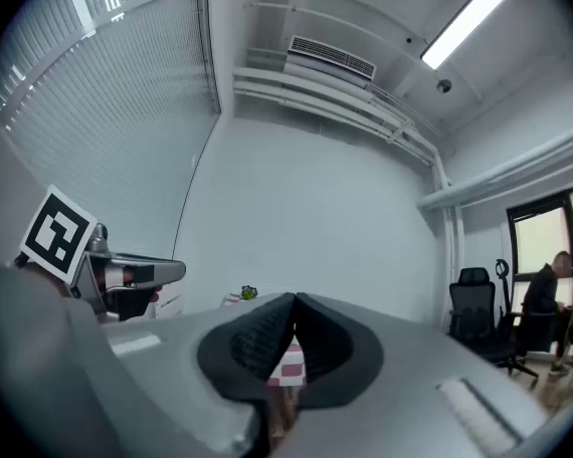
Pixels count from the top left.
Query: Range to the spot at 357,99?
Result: Approx. 1.18 m
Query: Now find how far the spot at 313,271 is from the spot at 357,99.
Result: Approx. 1.83 m
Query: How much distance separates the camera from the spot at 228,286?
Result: Approx. 1.25 m
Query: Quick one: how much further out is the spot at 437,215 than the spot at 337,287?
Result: Approx. 0.37 m
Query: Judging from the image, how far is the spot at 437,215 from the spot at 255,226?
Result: Approx. 2.70 m
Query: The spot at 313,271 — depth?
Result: Approx. 1.39 m
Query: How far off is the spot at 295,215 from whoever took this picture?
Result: Approx. 1.45 m
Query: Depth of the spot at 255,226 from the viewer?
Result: Approx. 1.37 m
